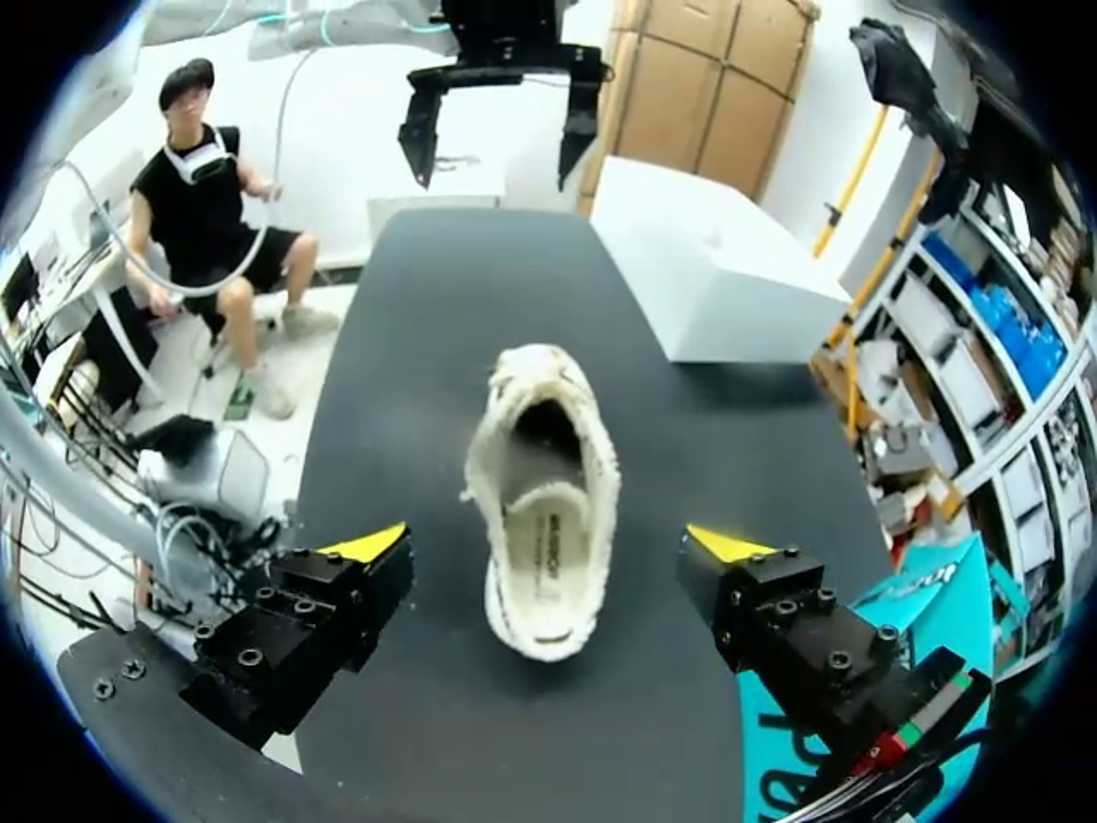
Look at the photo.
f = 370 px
Let's figure out how wide the shoe at (542, 479) is.
Answer:
I'd estimate 8.9 centimetres.
Let me know the depth of the insole at (545, 535).
Answer:
I'd say 24.8 centimetres.
